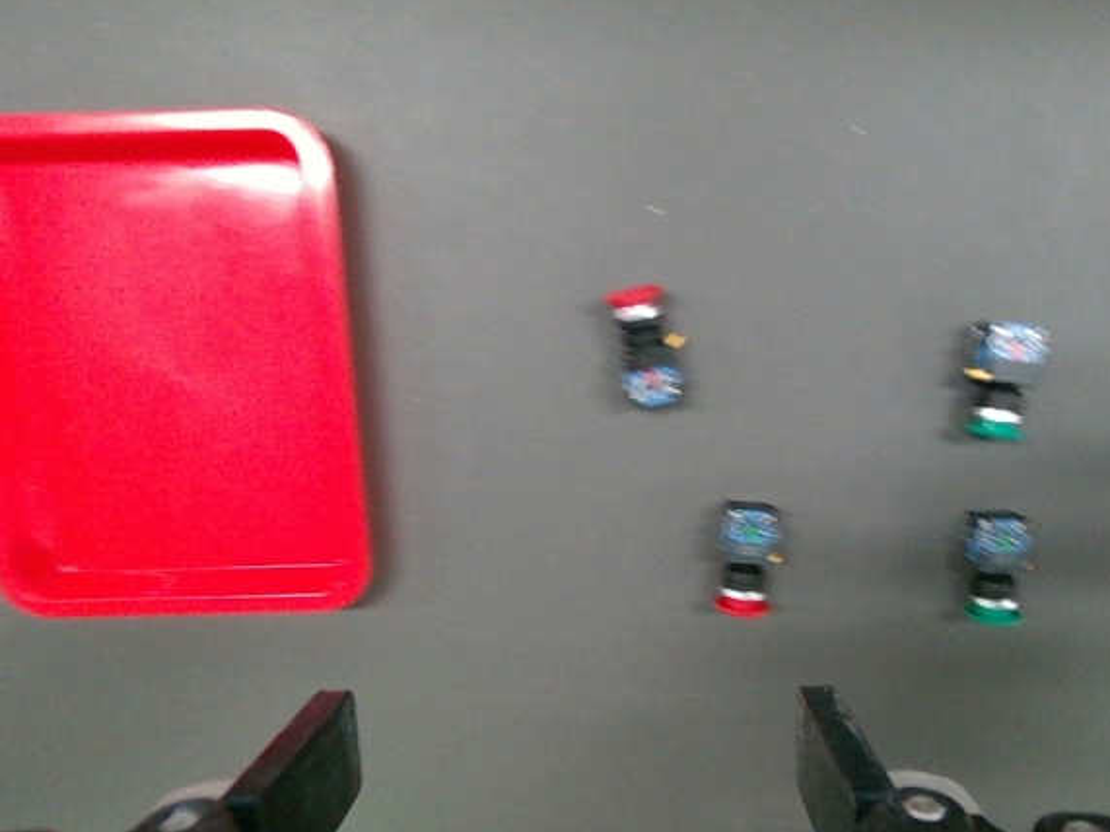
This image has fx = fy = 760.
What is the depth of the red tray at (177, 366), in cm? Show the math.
True size ~ 33.8 cm
Opposite edges: (177, 112), (187, 613)
Apparent size = sqrt((187 - 177)**2 + (613 - 112)**2) = 501 px
Distance = focal length * true size / apparent size = 760 * 33.8 / 501 = 51.3 cm
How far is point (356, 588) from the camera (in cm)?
52.8
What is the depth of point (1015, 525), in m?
0.524
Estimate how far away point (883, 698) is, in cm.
57.2
